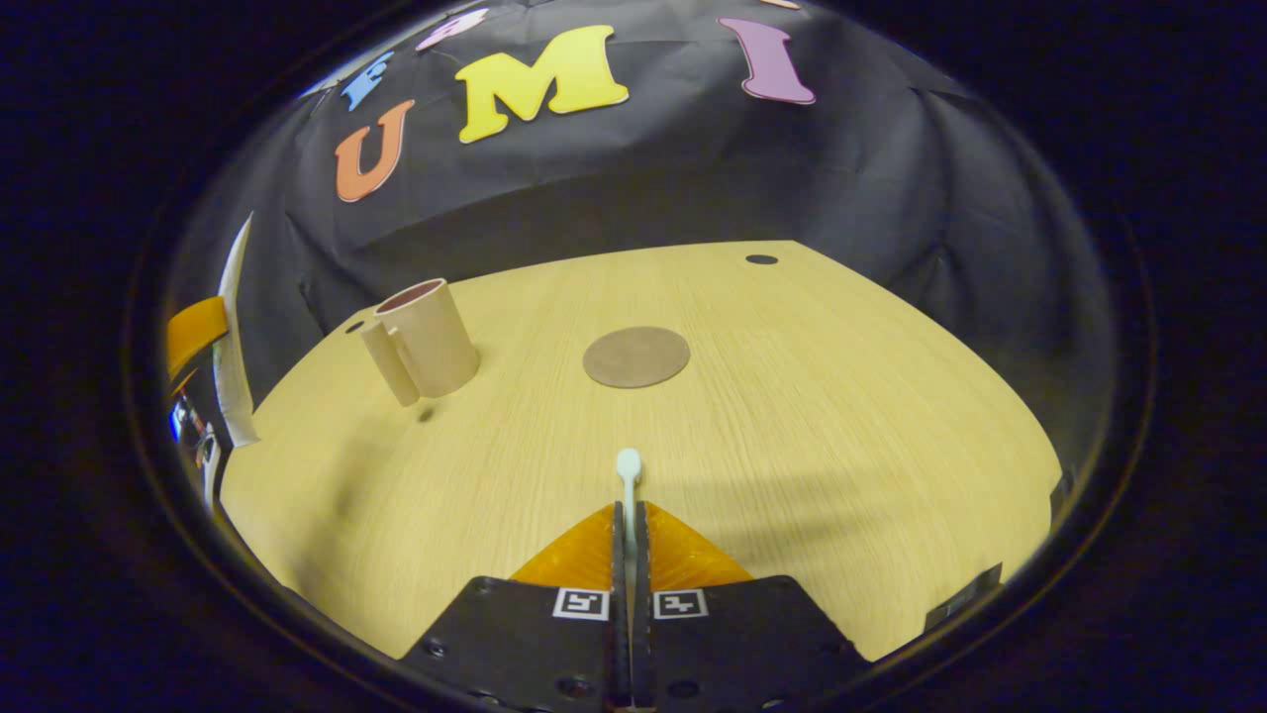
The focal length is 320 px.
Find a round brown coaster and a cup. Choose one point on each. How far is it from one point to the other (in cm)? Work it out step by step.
Round brown coaster: at (635, 355), depth ≈ 27.5 cm
Cup: at (416, 338), depth ≈ 21.3 cm
Offset across the image ≈ 18.0 cm
Depth offset = 27.5 − 21.3 = 6.2 cm
Distance = √(offset across the image² + depth offset²) = √(18.0² + 6.2²) = 19.0 cm
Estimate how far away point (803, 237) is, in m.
0.552
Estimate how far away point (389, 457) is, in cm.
19.0
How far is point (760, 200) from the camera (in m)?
0.511
